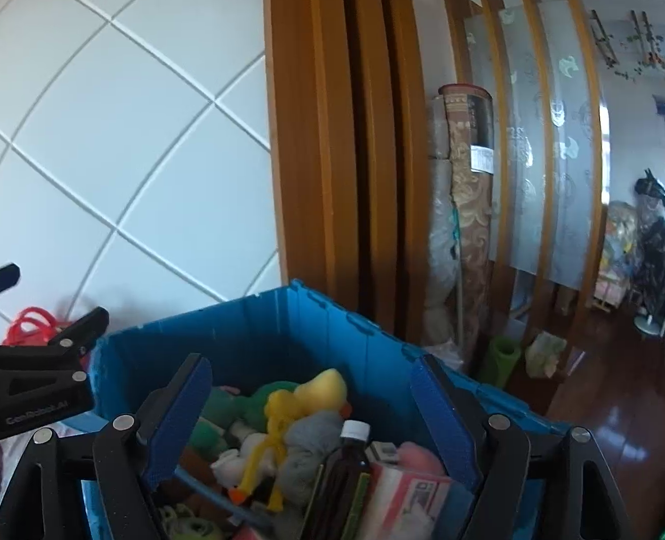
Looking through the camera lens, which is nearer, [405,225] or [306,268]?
[306,268]

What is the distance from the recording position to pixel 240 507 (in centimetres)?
25.2

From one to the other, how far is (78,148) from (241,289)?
0.60 metres

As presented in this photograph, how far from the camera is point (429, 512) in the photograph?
0.23 metres

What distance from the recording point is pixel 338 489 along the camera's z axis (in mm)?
233

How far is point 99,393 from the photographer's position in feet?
0.90

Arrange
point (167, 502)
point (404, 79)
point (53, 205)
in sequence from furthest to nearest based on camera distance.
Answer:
point (404, 79) → point (53, 205) → point (167, 502)

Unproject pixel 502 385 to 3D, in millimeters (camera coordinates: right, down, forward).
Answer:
(704, 466, 1081)

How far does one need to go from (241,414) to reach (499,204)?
1.17m

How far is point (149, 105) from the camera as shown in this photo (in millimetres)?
599

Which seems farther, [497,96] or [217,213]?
[497,96]

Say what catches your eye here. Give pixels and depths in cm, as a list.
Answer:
- dark brown bottle (343, 480): 23.8 cm
- bin (267, 328): 59.2 cm
- rolled carpet (465, 232): 103.4 cm

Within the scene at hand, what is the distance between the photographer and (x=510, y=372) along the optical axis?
3.512ft

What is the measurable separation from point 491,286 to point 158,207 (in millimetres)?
1261

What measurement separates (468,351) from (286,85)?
1.16m

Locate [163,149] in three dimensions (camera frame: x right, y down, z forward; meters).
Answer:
(-0.414, -0.304, 0.653)

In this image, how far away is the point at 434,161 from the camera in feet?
3.14

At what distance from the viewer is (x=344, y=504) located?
0.732 feet
